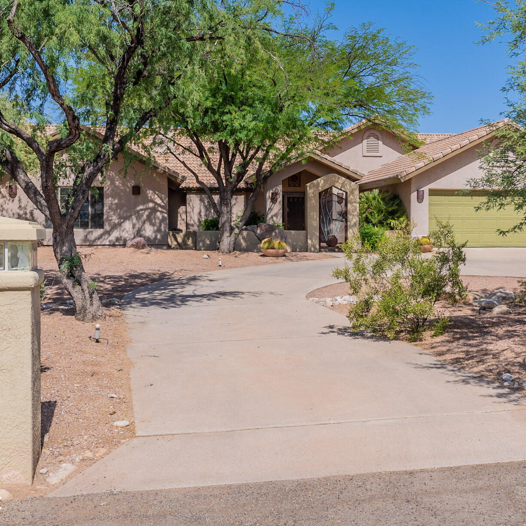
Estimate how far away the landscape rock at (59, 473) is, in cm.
431.6
